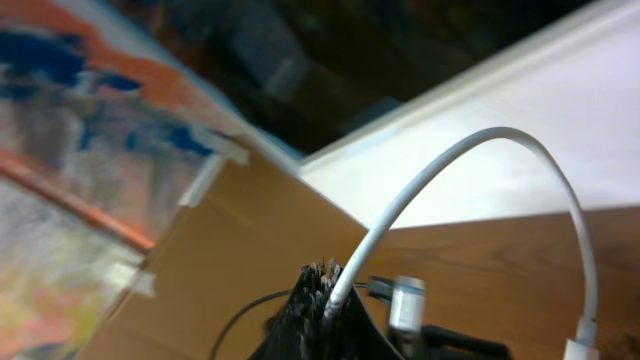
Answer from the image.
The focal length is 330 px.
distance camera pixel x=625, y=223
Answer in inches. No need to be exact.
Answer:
23 in
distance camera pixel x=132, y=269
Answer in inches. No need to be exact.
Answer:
33 in
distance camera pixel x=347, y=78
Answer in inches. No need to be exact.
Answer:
31 in
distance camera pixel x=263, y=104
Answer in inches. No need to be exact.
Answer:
40 in
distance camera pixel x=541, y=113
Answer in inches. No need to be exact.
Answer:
20 in
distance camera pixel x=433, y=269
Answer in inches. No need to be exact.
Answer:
34 in
